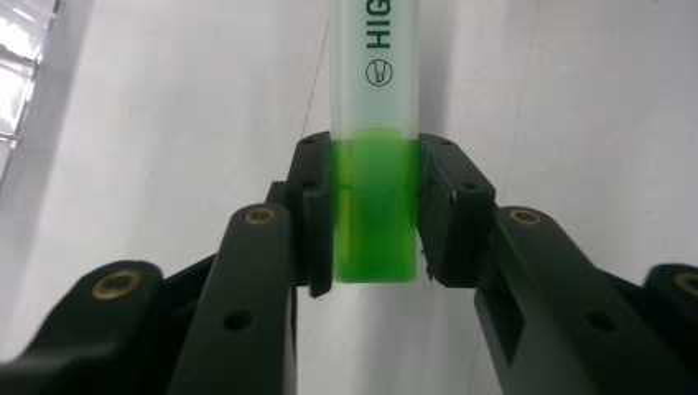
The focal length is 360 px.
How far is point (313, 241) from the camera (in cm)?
7.8
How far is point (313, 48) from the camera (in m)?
0.170
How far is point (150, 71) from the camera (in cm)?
17.8
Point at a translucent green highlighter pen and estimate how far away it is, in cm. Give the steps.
Location: (374, 55)
Edges: (333, 141), (415, 141)
Apparent size = 415 - 333 = 82 px
Physical size ≈ 2.1 cm
Depth = focal length × physical size / apparent size = 360 × 2.1 / 82 = 9.2 cm
